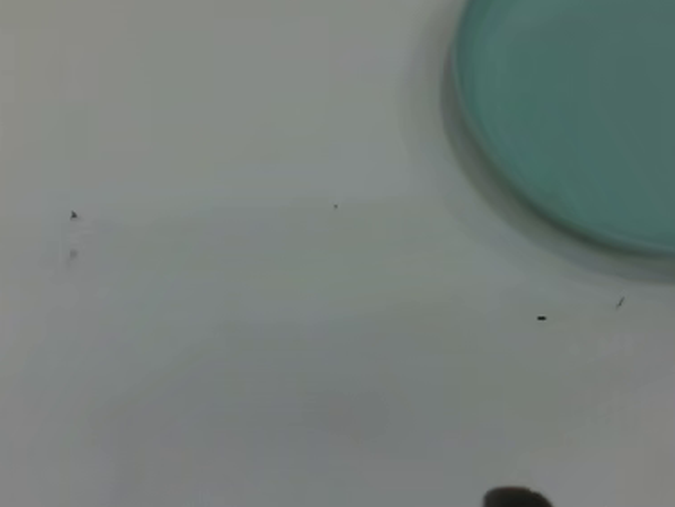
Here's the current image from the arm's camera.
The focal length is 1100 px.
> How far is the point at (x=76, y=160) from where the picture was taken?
20.1 inches
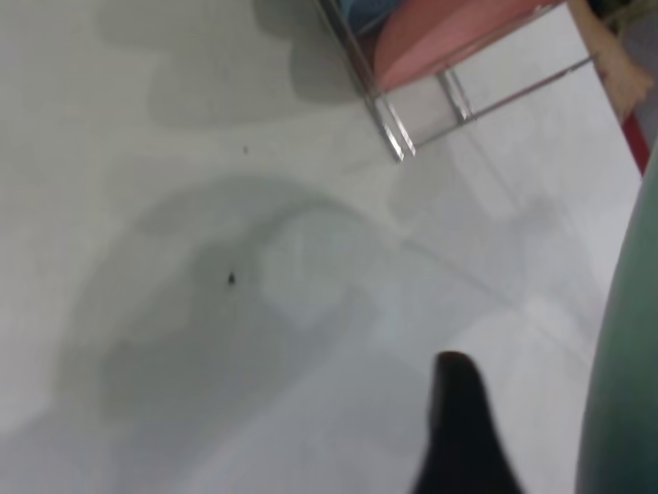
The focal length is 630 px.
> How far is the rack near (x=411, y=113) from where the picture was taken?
15.2 inches
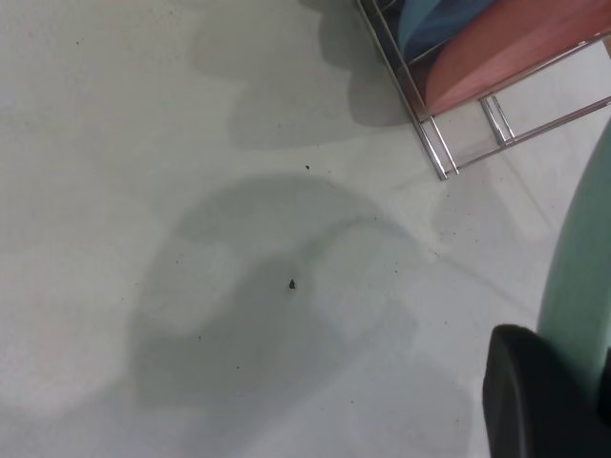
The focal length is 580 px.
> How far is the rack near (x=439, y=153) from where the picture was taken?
14.7 inches
